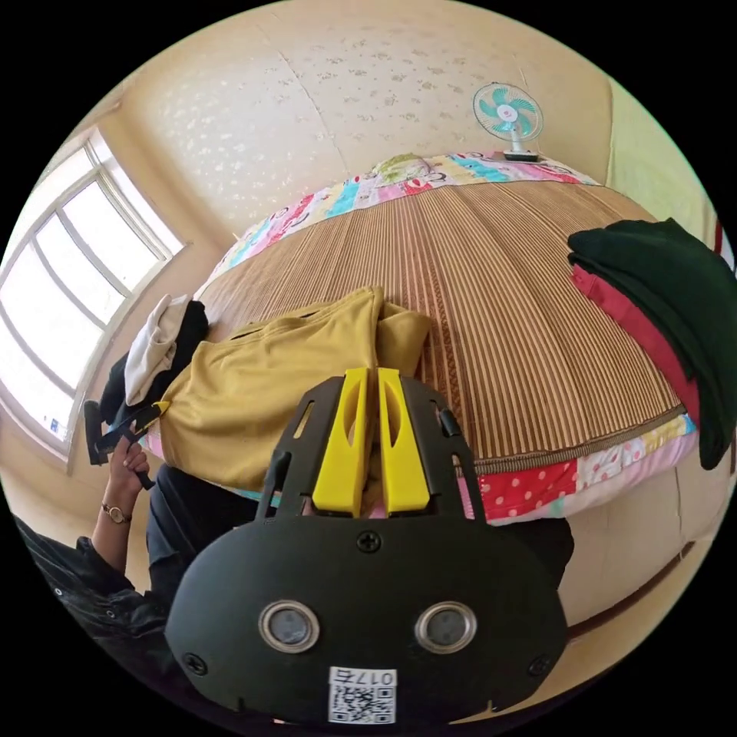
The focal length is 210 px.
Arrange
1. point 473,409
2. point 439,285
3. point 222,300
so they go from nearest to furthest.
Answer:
1. point 473,409
2. point 439,285
3. point 222,300

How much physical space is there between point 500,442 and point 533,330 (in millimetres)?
171

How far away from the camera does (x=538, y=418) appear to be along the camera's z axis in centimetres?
19.8

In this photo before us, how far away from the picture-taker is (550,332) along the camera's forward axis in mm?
237

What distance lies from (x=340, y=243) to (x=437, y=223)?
0.293 meters

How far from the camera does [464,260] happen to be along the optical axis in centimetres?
36.7

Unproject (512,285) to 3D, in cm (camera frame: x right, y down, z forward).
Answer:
(24.3, -15.5, 29.9)

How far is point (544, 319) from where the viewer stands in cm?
25.0

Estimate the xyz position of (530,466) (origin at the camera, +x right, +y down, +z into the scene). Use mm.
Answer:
(170, 95, 178)

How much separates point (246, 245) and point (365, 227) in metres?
1.050

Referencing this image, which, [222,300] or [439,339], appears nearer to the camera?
[439,339]

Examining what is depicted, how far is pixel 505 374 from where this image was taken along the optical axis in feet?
0.777

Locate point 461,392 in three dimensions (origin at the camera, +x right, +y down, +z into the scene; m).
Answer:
(0.113, 0.020, 0.248)

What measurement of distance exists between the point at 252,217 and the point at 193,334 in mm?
1513

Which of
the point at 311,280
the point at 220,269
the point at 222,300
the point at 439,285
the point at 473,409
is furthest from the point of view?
the point at 220,269

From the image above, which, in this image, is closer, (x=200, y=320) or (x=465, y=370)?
(x=465, y=370)

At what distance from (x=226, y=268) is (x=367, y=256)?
1077mm

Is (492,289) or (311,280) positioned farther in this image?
(311,280)

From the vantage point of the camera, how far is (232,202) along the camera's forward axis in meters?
1.248

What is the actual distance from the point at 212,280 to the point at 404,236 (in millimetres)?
1245

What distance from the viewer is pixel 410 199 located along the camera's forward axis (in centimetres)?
62.9

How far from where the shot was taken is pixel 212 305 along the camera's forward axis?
79.3 cm

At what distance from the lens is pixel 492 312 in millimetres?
288
